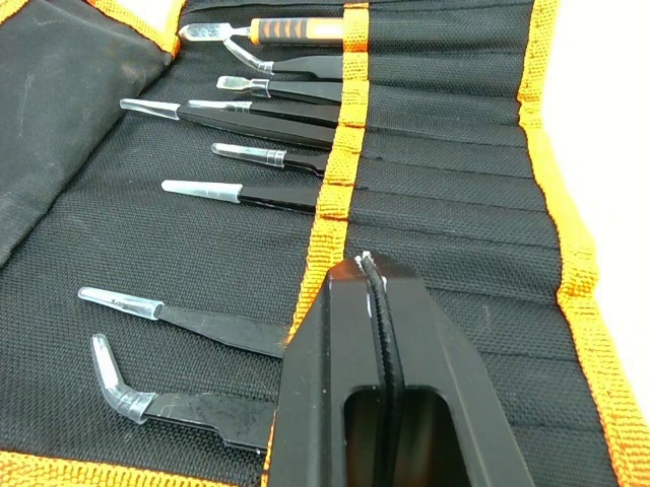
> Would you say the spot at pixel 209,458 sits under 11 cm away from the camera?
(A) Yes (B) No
A
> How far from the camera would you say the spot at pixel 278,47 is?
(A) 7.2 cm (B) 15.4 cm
B
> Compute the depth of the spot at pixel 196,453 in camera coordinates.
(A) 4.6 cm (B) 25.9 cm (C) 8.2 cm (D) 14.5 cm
C
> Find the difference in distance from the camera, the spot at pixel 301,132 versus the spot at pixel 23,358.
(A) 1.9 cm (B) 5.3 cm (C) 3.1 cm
C
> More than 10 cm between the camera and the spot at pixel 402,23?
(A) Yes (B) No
A
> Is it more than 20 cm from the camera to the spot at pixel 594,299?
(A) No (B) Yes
A
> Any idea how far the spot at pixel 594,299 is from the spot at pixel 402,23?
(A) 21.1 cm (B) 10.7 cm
B
